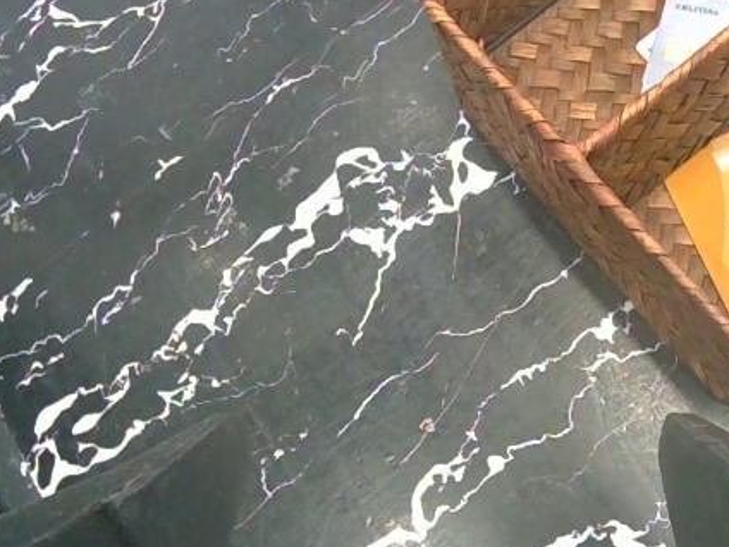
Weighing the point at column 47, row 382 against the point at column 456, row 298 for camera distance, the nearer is the point at column 456, row 298.
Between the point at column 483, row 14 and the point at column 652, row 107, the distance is 10 centimeters.
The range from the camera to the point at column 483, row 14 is 31 centimeters.
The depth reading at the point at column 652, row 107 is 23 centimeters.
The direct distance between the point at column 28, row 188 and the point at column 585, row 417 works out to 30 centimeters.
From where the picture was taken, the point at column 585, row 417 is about 28 centimeters away.
